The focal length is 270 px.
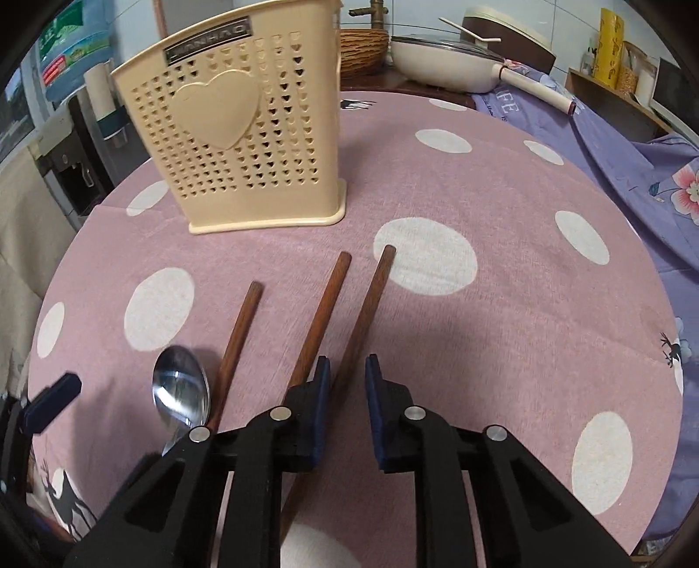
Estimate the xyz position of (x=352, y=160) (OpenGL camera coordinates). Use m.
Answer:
(0.003, 0.132, -0.242)

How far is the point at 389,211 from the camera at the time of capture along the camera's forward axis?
194 millimetres

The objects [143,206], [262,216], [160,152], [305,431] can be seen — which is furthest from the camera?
[143,206]

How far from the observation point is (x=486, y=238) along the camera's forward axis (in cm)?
17.7

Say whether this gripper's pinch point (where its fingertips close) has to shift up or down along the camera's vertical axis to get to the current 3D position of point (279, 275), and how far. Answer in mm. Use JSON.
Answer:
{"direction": "up", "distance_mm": 49}

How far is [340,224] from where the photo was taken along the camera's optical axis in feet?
0.616

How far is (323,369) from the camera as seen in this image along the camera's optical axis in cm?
10.7

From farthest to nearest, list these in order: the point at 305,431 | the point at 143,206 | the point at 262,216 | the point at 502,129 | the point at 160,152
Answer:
the point at 502,129
the point at 143,206
the point at 262,216
the point at 160,152
the point at 305,431

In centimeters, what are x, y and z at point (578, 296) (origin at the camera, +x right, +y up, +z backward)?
(16.8, -0.2, -14.4)

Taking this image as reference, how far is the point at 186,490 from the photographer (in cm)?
4.3

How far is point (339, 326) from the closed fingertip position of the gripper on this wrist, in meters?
0.024

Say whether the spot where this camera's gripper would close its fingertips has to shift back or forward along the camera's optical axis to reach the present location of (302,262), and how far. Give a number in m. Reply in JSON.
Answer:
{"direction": "forward", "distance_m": 0.040}

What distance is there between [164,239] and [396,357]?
0.214m

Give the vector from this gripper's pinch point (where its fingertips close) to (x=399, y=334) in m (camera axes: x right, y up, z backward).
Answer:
(0.025, 0.015, -0.009)

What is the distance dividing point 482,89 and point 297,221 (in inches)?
22.81

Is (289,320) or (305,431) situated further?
(289,320)

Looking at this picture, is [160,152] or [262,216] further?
[262,216]

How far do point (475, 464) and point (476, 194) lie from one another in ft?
0.705

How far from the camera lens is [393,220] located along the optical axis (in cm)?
18.8

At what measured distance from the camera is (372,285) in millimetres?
154

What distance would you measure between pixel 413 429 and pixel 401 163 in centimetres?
23.7

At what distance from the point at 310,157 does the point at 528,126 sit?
552 mm

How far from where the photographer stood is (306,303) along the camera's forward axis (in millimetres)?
152

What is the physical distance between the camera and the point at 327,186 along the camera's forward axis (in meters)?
0.164

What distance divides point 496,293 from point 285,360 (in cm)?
13.0

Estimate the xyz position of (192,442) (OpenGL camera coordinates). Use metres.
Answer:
(-0.047, -0.044, -0.061)

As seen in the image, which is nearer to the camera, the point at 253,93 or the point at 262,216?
the point at 253,93
